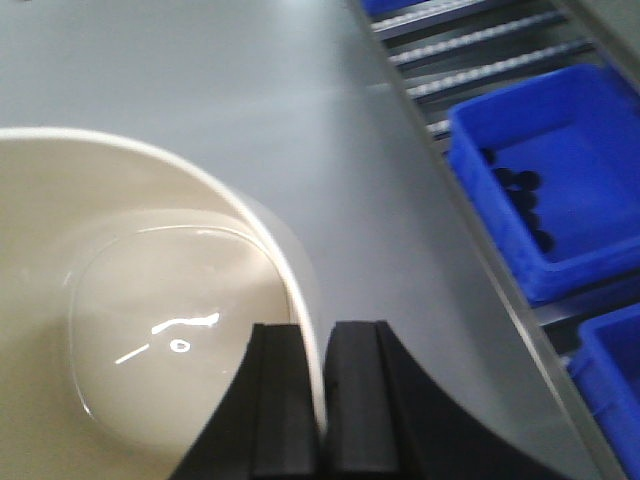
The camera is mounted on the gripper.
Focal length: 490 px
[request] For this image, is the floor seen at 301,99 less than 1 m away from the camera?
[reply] No
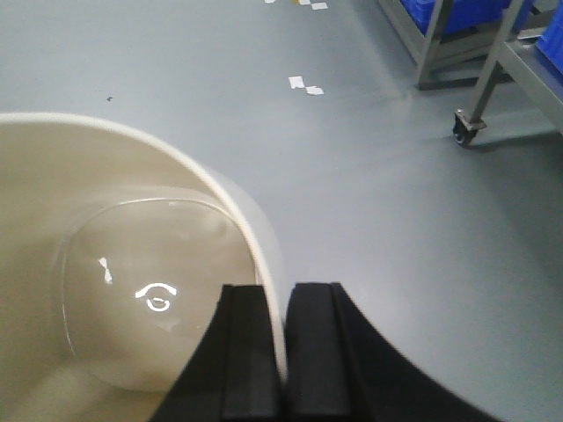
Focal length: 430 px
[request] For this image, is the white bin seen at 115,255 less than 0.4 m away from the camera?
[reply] Yes
